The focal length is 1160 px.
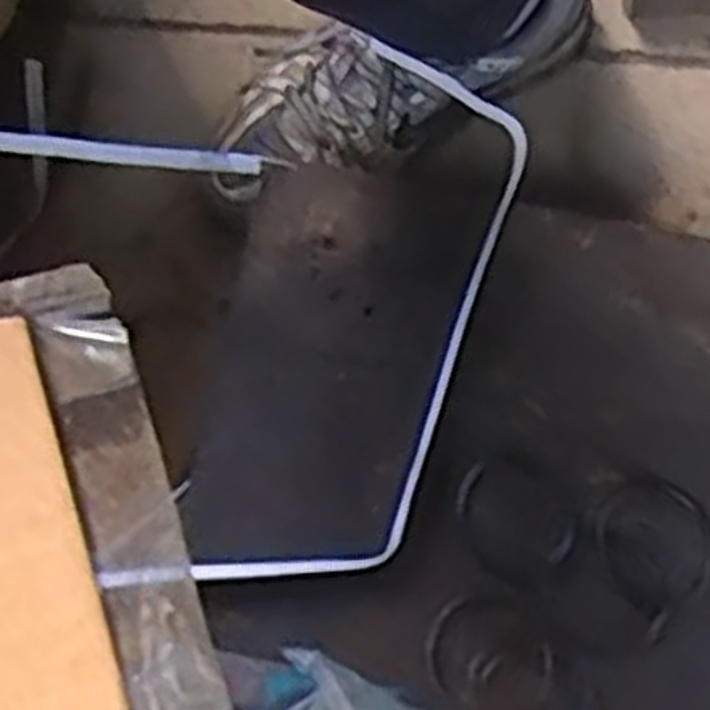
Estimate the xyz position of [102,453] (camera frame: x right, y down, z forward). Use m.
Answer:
(-0.059, 0.022, 0.276)

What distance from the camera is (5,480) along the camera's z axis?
26.7cm

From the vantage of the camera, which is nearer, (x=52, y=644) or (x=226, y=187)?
(x=52, y=644)

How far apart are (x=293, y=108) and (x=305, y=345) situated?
179mm

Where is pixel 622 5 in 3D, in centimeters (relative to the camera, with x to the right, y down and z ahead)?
(17.5, -22.9, 74.1)

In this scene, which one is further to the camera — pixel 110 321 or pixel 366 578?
pixel 366 578

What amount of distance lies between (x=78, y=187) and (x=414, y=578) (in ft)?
1.081

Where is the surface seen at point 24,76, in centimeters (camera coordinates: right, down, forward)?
(-20.3, -17.1, 68.9)

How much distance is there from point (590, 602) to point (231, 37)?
0.415 metres

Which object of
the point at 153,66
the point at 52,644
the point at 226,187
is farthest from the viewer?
the point at 153,66

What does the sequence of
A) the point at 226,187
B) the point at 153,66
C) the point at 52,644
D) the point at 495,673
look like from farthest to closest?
1. the point at 153,66
2. the point at 226,187
3. the point at 495,673
4. the point at 52,644

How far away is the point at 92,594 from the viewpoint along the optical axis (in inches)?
10.31

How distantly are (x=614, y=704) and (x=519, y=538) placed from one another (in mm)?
74

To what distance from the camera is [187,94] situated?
2.384ft

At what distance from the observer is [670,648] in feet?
1.712

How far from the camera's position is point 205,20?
0.753 m

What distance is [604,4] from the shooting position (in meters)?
0.745

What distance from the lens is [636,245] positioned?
562 millimetres

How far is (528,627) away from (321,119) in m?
0.294

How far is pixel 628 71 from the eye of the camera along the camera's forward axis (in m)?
0.722

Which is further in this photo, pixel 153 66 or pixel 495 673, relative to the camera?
pixel 153 66

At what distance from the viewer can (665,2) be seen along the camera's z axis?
71.1 cm

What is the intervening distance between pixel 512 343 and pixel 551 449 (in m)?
0.050
